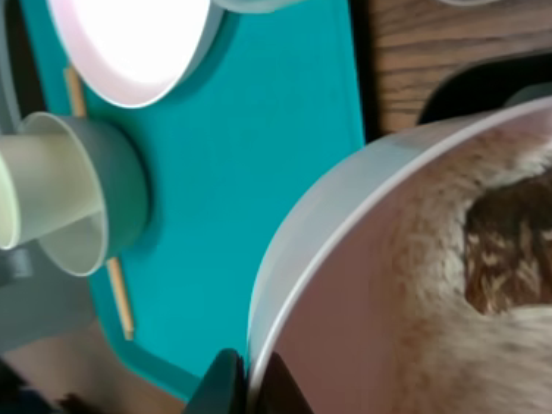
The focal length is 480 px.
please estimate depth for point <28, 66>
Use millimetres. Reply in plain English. Seen from the camera, point <28, 66> lies at a depth of 396 millimetres.
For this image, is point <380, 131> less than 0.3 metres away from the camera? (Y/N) Y
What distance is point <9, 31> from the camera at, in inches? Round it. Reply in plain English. The depth of point <9, 31> is 15 inches.
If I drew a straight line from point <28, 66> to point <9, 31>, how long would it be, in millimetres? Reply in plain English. From point <28, 66> to point <9, 31> it is 31 millimetres.
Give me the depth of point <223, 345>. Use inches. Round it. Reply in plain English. The camera sees point <223, 345> at a depth of 13 inches.
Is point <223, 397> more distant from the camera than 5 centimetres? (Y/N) Y
